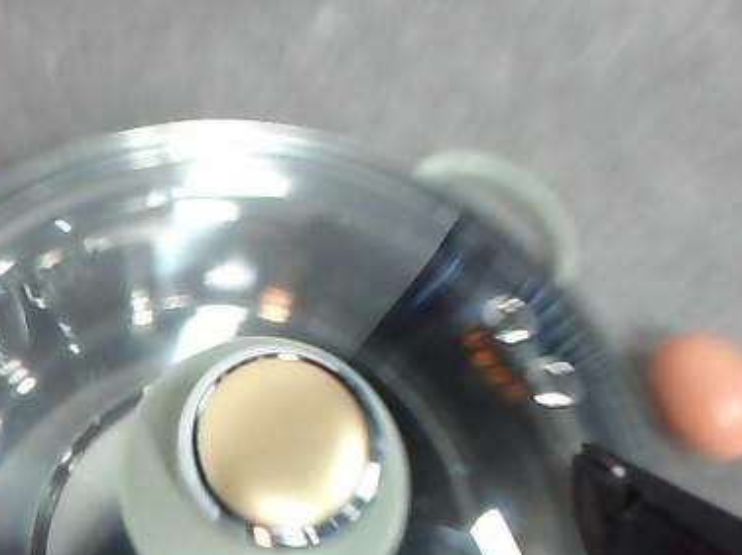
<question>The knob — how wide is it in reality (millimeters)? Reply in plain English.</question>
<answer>Close to 39 millimetres.</answer>
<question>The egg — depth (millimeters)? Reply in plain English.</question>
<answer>About 397 millimetres from the camera.</answer>
